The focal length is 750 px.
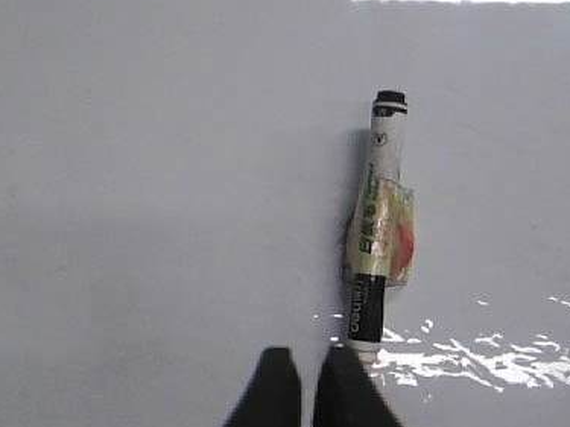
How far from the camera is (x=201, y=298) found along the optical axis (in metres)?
0.335

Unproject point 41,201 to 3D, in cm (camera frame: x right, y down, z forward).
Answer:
(-10.8, -0.6, 33.9)

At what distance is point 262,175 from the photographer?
342 mm

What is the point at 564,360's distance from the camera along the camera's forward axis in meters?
0.334

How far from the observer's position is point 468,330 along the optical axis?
1.100ft

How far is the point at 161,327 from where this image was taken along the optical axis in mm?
333

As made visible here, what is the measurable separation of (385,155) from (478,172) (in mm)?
55

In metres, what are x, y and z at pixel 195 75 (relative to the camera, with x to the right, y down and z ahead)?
(-0.042, -0.064, 0.347)

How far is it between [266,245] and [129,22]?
12.2cm

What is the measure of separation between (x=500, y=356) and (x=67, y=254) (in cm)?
19.7

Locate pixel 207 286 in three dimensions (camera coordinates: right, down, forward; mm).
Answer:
(-34, 32, 336)

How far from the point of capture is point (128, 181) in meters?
0.341

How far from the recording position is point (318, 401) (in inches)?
4.07

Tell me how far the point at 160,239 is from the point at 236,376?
0.227 feet

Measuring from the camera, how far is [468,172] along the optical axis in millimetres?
343

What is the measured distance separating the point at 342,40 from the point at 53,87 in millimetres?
135

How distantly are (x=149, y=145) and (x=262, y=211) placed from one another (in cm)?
6.0

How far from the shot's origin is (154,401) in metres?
0.329
